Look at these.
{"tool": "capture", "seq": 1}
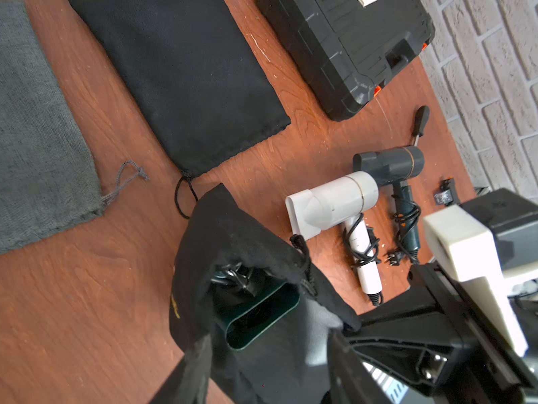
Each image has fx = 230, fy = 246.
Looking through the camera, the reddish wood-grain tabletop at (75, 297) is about 24.3 cm away.
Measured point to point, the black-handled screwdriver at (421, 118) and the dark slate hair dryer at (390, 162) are 23.5 cm apart.
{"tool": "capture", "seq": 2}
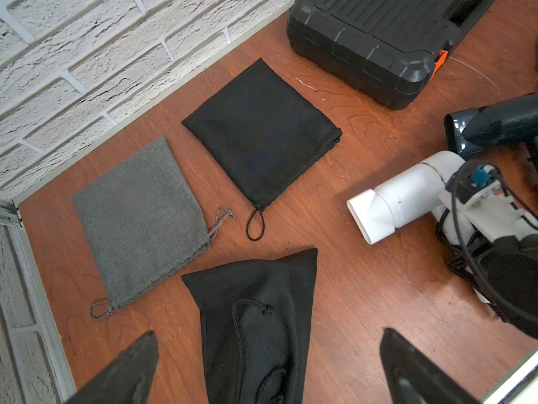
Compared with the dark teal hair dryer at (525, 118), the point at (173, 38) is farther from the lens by 15.7 cm.
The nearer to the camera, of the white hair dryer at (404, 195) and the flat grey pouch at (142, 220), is the white hair dryer.
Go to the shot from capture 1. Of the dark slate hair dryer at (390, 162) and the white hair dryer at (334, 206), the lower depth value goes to the white hair dryer.
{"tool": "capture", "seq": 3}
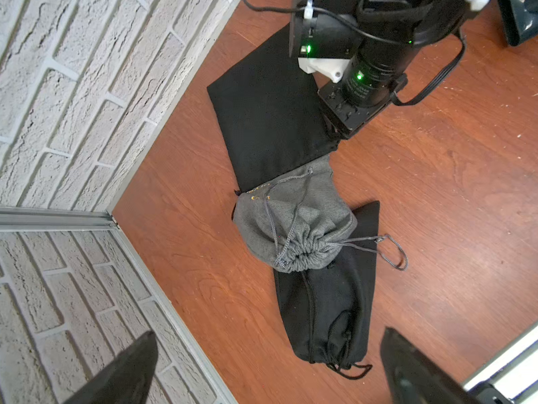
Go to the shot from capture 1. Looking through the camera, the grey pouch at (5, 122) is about 23.9 cm away.
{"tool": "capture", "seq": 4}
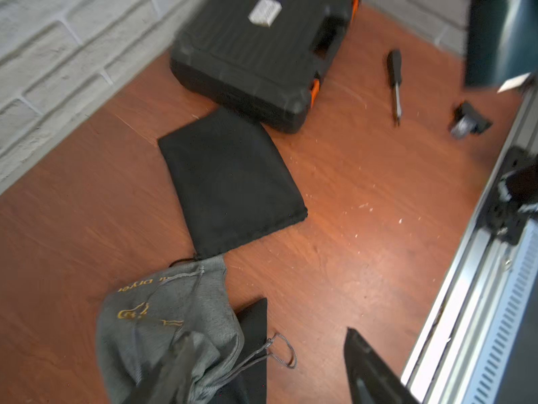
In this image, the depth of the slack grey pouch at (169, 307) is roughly 28.0 cm.
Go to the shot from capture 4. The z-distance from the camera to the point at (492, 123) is 46.2 cm.
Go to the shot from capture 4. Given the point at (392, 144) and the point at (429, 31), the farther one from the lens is the point at (429, 31).
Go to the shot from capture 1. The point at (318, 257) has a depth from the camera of 38.2 cm.
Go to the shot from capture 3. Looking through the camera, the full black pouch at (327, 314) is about 31.5 cm away.
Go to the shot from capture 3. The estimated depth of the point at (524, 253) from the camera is 29.2 cm.
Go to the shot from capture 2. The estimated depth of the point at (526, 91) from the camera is 40.0 cm.
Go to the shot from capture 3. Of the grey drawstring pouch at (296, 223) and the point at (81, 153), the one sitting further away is the point at (81, 153).
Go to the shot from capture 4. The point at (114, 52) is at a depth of 48.7 cm.
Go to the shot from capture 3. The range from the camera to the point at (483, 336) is 30.0 cm.
